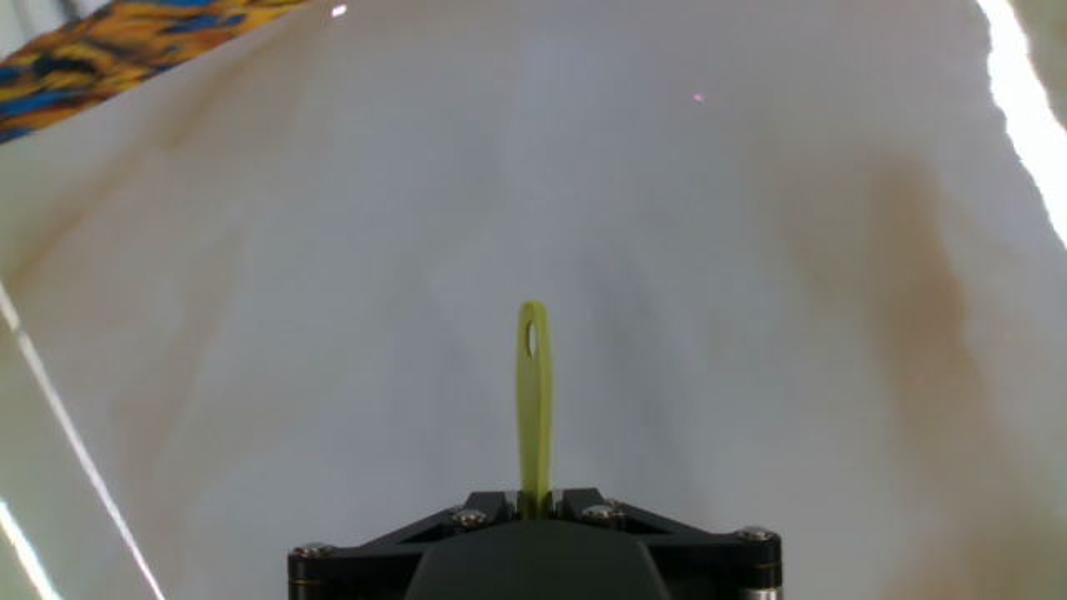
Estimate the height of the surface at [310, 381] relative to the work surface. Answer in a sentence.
Its height is 0 centimeters.
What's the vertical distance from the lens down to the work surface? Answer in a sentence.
The camera is at 32 centimeters.
